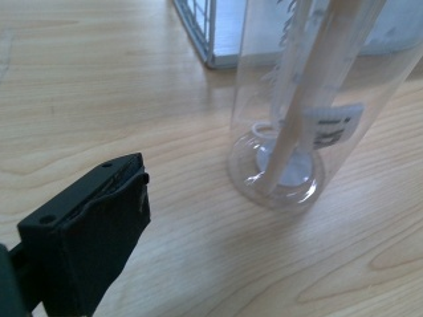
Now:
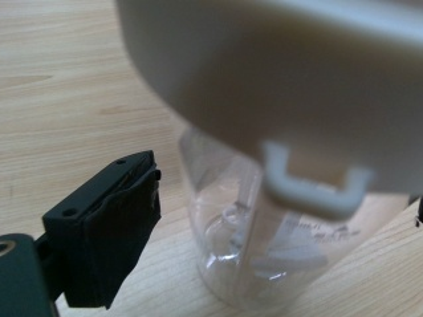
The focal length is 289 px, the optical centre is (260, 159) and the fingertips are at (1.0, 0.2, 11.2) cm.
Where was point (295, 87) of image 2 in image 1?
out of view
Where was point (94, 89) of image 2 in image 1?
[119, 35]
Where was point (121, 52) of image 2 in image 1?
[140, 6]
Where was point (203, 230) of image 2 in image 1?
[232, 144]
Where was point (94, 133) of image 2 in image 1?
[123, 69]
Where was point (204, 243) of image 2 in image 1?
[233, 161]
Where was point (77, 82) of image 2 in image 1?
[103, 28]
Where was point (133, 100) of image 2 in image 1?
[156, 45]
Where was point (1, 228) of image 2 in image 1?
[47, 139]
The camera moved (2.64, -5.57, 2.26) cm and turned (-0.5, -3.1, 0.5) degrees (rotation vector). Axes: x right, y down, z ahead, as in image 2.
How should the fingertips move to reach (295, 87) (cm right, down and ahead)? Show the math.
In image 1: out of view, so can't triangulate
Estimated depth ≈ 7.8 cm
Right of the camera = (x - centre x) × depth / focal length = (295 - 260) × 7.8 / 289 = 0.9 cm
Down from the camera = (y - centre y) × depth / focal length = (87 - 159) × 7.8 / 289 = -1.9 cm
From the fingertips = (right, down, depth) - fingertips = (0.9, -1.9, 7.8) - (1.0, 0.2, 11.2) = (-0.1, -2.1, -3.4) cm
Between the fingers? no
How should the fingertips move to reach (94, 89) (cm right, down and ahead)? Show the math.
In image 1: (119, 35)
Lens distortion: small
With the camera's turn undone = (119, 35) rotated by (0.5, 3.1, -0.5) degrees = (136, 36)
Disparity in y = 36 - 89 = -53 px
Pixels from centre = 36 - 159 = -123 px
Depth = (focal length × move down - pixels from centre × move ahead) / disparity = (289 × (-5.57) - (-123) × 2.26) / (-53) = (-1609.73 - (-277.98)) / (-53) = -1331.75 / (-53) = 25.1 cm
Right of the camera = (x - centre x) × depth / focal length = (94 - 260) × 25.1 / 289 = -14.4 cm
Down from the camera = (y - centre y) × depth / focal length = (89 - 159) × 25.1 / 289 = -6.1 cm
From the fingertips = (right, down, depth) - fingertips = (-14.4, -6.1, 25.1) - (1.0, 0.2, 11.2) = (-15.4, -6.3, 13.9) cm
Between the fingers? no
